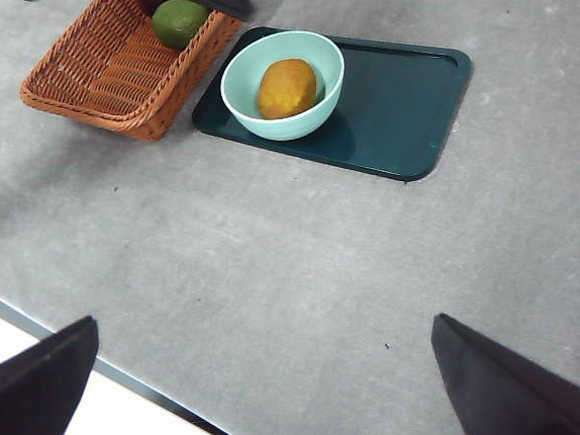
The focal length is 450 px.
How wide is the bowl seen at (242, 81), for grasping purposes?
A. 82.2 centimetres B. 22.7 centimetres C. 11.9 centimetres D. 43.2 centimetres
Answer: C.
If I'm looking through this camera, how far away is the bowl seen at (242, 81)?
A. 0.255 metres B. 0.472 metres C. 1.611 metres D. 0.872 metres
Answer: B.
